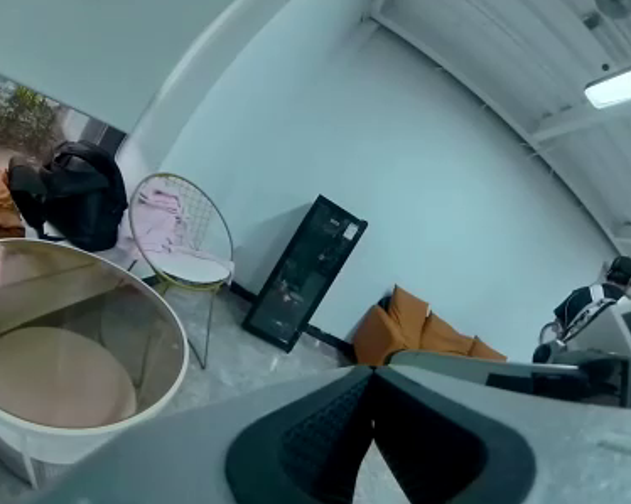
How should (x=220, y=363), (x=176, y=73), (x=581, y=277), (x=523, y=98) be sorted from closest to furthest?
(x=176, y=73) → (x=220, y=363) → (x=523, y=98) → (x=581, y=277)

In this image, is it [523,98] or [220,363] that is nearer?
[220,363]

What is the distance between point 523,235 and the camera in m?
2.113

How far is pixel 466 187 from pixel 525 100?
1.122 m

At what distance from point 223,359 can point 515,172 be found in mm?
3008

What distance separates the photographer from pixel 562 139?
171.9 cm

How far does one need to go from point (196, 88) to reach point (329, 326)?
196.4cm

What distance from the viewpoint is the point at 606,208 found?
74.23 inches

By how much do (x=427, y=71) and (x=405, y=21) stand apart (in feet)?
1.777

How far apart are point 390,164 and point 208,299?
184.2cm

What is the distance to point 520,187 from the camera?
2.063 meters

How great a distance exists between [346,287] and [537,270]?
2153mm

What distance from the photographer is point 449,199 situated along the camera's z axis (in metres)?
2.097

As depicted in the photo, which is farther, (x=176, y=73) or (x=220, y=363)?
(x=220, y=363)

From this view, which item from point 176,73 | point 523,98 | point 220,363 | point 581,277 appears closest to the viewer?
point 176,73

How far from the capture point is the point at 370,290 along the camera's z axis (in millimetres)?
2197

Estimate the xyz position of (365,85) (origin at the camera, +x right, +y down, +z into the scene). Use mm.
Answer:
(393, -1506, 2001)

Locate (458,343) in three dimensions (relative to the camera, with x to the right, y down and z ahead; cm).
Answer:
(124.9, 84.8, 199.6)

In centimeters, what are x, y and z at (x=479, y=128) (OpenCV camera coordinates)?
(158.0, -123.6, 201.0)

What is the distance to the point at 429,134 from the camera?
2035 mm

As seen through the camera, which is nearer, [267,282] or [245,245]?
[267,282]

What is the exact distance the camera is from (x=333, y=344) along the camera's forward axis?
2.247 metres

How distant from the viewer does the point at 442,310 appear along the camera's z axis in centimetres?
220.6
